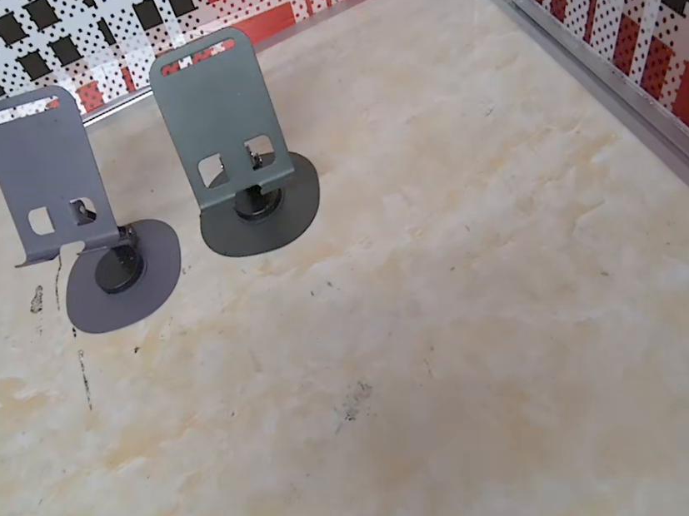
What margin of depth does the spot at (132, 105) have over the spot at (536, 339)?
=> 21.7 centimetres.
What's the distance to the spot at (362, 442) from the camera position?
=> 26.6 centimetres.
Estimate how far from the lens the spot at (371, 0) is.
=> 47.5 centimetres.
